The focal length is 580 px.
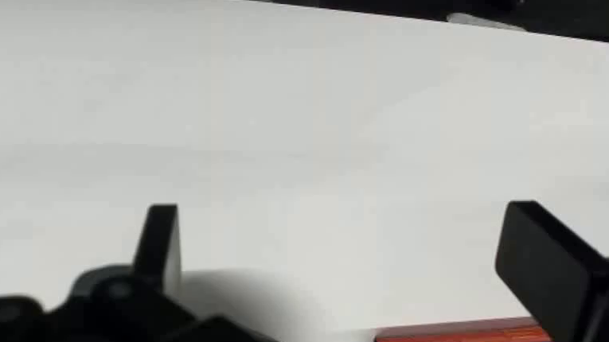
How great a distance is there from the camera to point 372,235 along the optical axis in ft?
1.54

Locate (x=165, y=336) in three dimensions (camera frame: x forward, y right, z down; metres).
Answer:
(0.092, -0.023, 0.027)

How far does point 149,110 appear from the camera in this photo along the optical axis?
40.0 centimetres

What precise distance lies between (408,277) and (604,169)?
0.18m

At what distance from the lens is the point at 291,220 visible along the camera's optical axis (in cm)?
45.1

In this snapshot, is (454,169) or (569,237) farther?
(454,169)

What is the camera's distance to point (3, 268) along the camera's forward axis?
0.40m

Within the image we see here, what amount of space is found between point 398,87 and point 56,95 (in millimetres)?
241

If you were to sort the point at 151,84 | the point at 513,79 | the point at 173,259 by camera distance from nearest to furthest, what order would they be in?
the point at 173,259, the point at 151,84, the point at 513,79

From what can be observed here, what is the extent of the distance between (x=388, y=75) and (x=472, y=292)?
20.2cm

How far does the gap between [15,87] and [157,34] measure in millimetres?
98

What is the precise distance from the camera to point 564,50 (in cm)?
46.5

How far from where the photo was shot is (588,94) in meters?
0.48

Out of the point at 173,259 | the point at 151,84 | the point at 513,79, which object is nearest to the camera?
the point at 173,259

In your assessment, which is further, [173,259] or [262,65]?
[262,65]

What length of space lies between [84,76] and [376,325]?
0.989 feet

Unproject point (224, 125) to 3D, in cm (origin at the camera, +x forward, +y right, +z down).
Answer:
(41.7, -5.8, -3.3)

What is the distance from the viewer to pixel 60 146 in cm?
38.8

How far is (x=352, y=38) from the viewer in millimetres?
424

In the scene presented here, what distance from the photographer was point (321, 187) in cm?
45.1

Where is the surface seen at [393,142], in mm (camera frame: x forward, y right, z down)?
(454, 67, -21)

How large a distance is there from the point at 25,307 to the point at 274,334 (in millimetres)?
384

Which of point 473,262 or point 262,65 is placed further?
point 473,262
